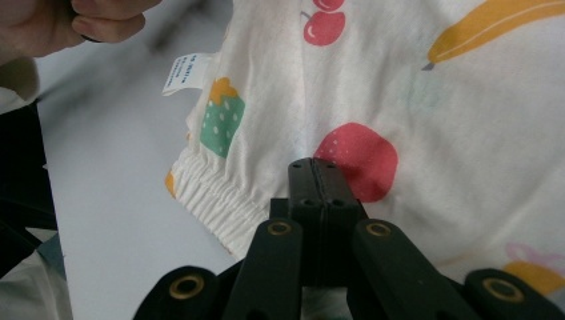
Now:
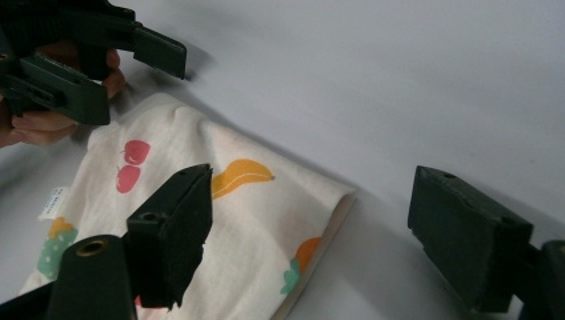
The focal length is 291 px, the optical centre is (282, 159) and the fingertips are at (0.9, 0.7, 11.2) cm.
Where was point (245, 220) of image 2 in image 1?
[525, 79]
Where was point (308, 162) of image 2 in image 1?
out of view
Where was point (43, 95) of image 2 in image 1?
out of view
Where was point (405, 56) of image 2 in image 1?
out of view
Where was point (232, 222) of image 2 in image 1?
[495, 82]
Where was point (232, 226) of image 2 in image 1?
[498, 87]
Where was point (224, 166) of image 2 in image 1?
[461, 13]
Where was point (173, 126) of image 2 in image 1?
out of view
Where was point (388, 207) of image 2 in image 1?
out of view
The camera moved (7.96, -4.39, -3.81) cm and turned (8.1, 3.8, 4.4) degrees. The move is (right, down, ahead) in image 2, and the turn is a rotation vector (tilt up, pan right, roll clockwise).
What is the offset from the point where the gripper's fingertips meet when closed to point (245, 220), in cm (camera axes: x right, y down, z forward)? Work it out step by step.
In image 1: (525, 79)
Lens distortion: small
With the camera's turn undone = (525, 79) rotated by (-8.1, -3.8, -4.4) degrees = (483, 109)
Disparity in x = 483 - 245 = 238 px
Pixels from centre = 483 - 282 = 201 px
Depth = (focal length × move right - pixels from centre × move ahead) / disparity = (291 × 7.96 - 201 × (-3.81)) / 238 = (2316.36 - (-765.81)) / 238 = 3082.17 / 238 = 13.0 cm
Right of the camera = (x - centre x) × depth / focal length = (245 - 282) × 13.0 / 291 = -1.7 cm
Down from the camera = (y - centre y) × depth / focal length = (220 - 159) × 13.0 / 291 = 2.7 cm
Offset = (right, down, depth) - fingertips = (-1.7, 2.7, 13.0) - (0.9, 0.7, 11.2) = (-2.6, 2.0, 1.8) cm
Between the fingers? no
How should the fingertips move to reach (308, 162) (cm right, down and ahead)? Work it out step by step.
In image 1: out of view, so can't triangulate
Depth ≈ 14.2 cm
Right of the camera = (x - centre x) × depth / focal length = (308 - 282) × 14.2 / 291 = 1.3 cm
Down from the camera = (y - centre y) × depth / focal length = (162 - 159) × 14.2 / 291 = 0.1 cm
Offset = (right, down, depth) - fingertips = (1.3, 0.1, 14.2) - (0.9, 0.7, 11.2) = (0.4, -0.6, 3.0) cm
Between the fingers? no
